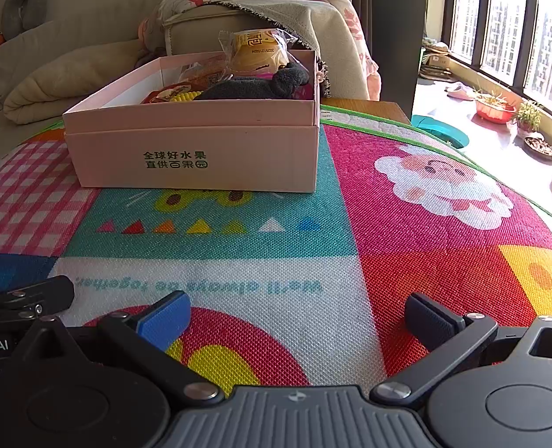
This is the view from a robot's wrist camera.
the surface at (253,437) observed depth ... 5 cm
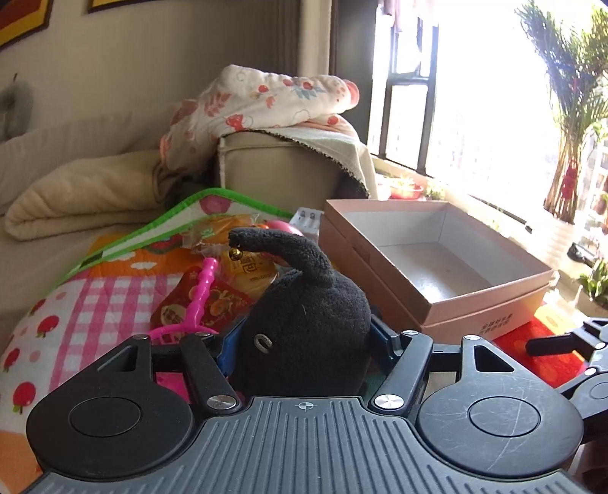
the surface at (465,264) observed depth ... 34 cm
